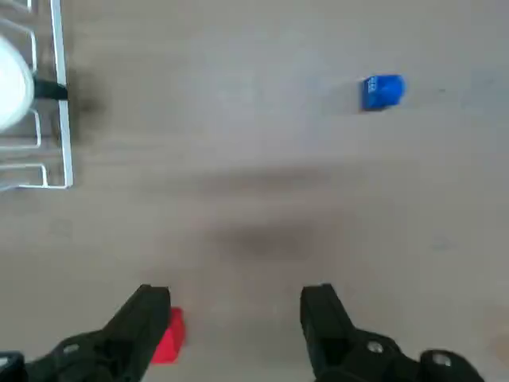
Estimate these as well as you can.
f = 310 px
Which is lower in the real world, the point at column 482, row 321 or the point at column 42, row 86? point at column 482, row 321
